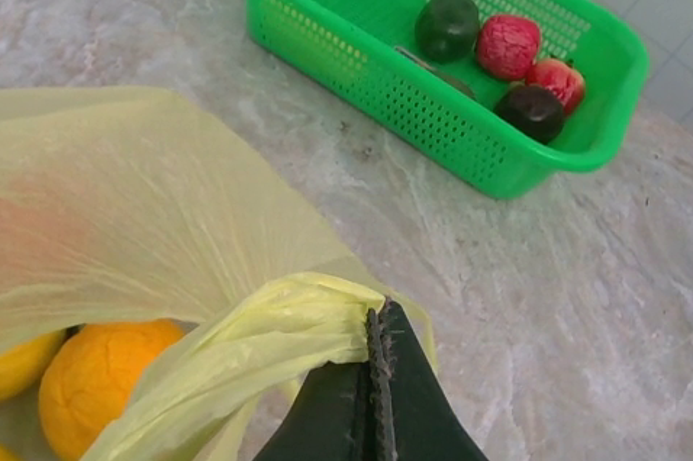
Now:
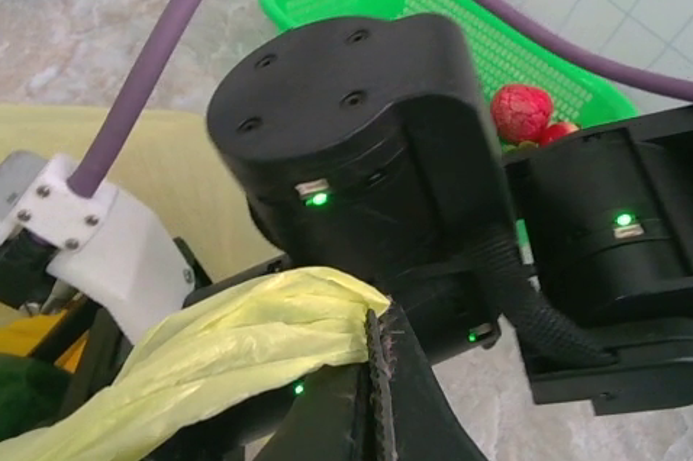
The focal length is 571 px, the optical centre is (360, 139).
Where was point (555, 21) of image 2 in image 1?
out of view
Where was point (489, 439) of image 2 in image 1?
[504, 396]
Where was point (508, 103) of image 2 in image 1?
[501, 34]
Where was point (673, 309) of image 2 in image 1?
moved
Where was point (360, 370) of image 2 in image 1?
on the gripper
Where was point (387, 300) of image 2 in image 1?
on the gripper
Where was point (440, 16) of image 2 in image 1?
moved
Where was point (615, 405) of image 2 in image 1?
moved
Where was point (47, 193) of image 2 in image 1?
moved
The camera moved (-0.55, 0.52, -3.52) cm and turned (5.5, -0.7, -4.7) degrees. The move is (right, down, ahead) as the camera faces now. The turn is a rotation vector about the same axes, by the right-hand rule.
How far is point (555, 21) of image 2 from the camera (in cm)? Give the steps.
Same point in image 1: out of view, so can't triangulate
Depth ≈ 85.3 cm
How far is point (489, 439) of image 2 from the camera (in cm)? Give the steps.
Same point in image 1: (504, 396)
Lens distortion: small
Without the rotation = (504, 396) rotated by (-5.5, 0.7, 4.7) degrees = (494, 478)
Parallax in y = 478 - 439 = 39 px
Pixels from centre = 478 - 139 = 339 px
Depth = (focal length * move down - pixels from centre * move ahead) / parallax = (571 * 0.52 - 339 * (-3.52)) / 39 = (296.92 - (-1193.28)) / 39 = 1490.2 / 39 = 38.2 cm
